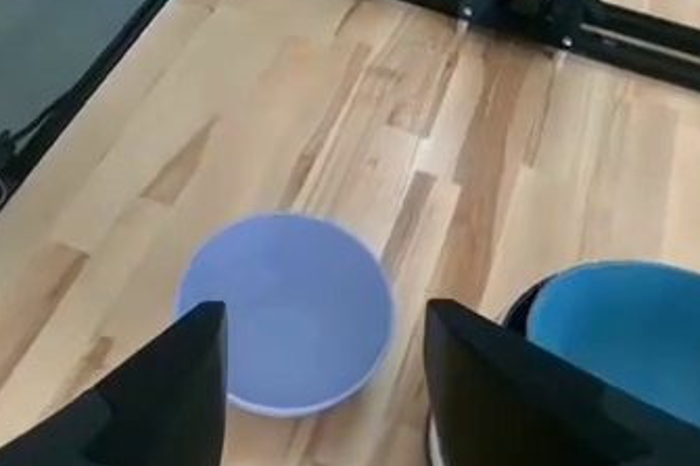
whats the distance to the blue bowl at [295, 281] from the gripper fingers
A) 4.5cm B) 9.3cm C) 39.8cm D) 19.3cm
C)
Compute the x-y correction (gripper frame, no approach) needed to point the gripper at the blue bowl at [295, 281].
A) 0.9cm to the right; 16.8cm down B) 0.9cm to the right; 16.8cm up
A)
